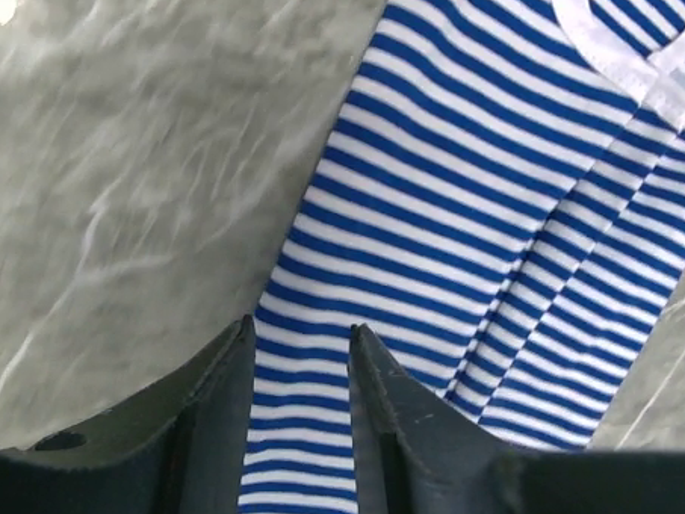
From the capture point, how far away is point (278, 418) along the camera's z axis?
0.215 meters

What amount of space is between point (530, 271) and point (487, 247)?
2.7 cm

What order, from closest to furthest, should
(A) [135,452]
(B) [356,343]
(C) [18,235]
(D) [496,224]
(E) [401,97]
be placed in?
(A) [135,452] < (B) [356,343] < (C) [18,235] < (E) [401,97] < (D) [496,224]

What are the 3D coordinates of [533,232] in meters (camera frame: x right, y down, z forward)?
(0.075, -0.010, 0.236)

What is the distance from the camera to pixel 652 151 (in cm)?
24.2

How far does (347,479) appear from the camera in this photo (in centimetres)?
23.7

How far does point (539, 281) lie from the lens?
0.803 feet

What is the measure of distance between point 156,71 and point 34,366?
3.81 inches

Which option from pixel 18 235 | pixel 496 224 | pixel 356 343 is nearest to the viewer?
pixel 356 343

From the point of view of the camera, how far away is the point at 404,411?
0.090 meters

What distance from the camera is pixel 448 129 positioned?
20.8 cm

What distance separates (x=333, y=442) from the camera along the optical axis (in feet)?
0.745

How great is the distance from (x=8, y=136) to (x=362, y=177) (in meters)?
0.107

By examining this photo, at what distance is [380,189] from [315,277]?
38 millimetres

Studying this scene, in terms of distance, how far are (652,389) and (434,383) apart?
0.161 m

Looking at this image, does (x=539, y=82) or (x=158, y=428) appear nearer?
(x=158, y=428)

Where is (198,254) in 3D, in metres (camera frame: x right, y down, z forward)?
(-0.047, -0.001, 0.191)

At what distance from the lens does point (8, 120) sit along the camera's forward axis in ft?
0.513

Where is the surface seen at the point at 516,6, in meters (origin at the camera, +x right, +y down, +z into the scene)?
(0.060, -0.086, 0.205)

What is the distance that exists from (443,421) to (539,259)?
0.559 ft

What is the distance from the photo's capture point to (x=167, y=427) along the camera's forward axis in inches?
3.17

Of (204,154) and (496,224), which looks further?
(496,224)

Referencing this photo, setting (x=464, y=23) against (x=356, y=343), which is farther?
(x=464, y=23)
